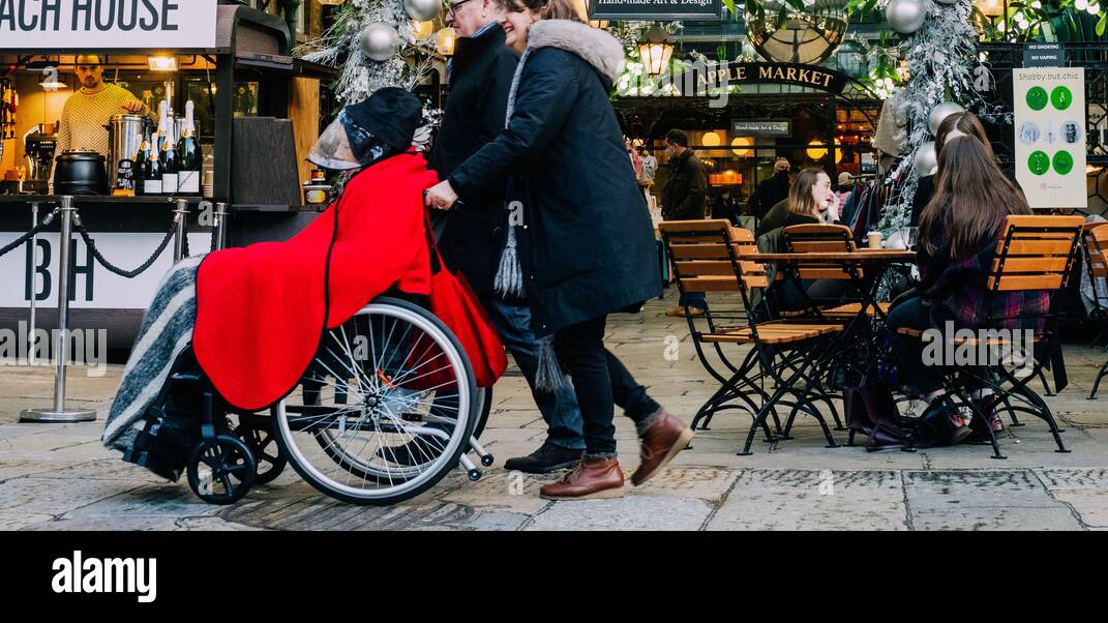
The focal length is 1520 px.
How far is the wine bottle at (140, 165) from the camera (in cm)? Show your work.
Endpoints: (144, 135), (142, 196)
True size ≈ 35.3 cm
Size in pixels = √((144 − 142)² + (196 − 135)²) = 61 px
Distance = focal length × true size ÷ size in pixels = 1520 × 35.3 ÷ 61 = 879.6 cm
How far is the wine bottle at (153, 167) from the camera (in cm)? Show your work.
Endpoints: (155, 132), (153, 194)
True size ≈ 35.9 cm
Size in pixels = √((155 − 153)² + (194 − 132)²) = 62 px
Distance = focal length × true size ÷ size in pixels = 1520 × 35.9 ÷ 62 = 880.1 cm
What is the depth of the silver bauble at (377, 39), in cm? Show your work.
Endpoints: (359, 42), (401, 42)
True size ≈ 24.5 cm
Size in pixels = 401 − 359 = 42 px
Distance = focal length × true size ÷ size in pixels = 1520 × 24.5 ÷ 42 = 886.7 cm
